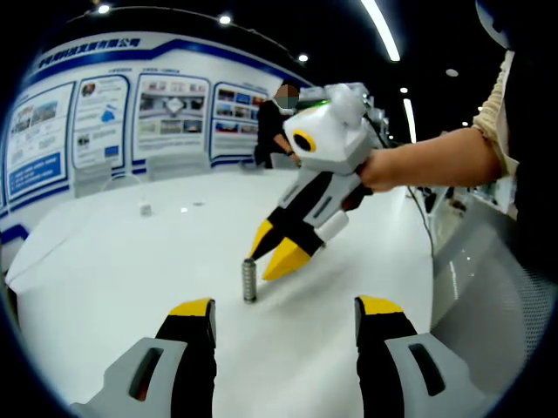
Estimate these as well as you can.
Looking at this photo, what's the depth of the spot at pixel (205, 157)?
Estimated at 43.8 in.
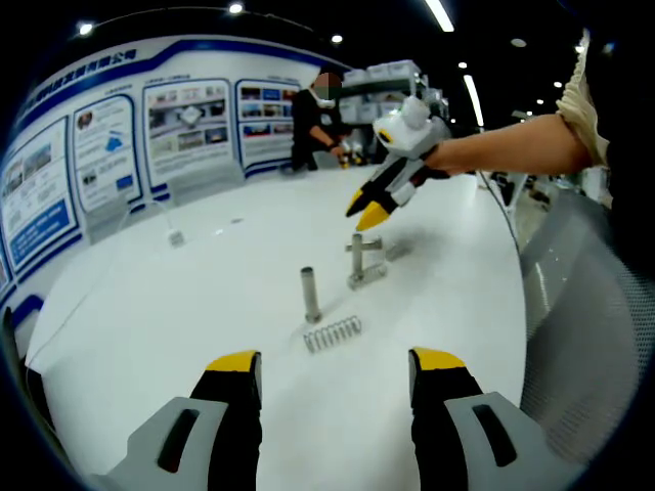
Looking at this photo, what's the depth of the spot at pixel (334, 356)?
Estimated at 6.7 in.
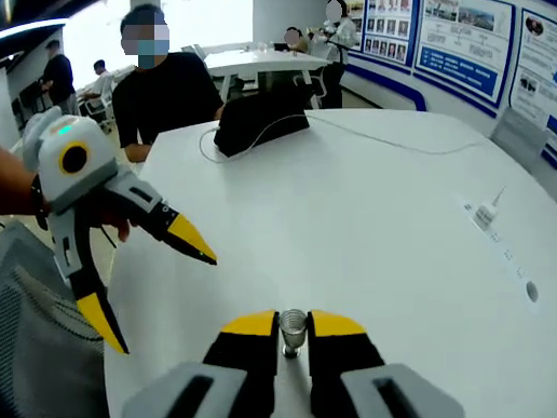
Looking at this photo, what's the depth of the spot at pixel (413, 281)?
Estimated at 9.0 in.
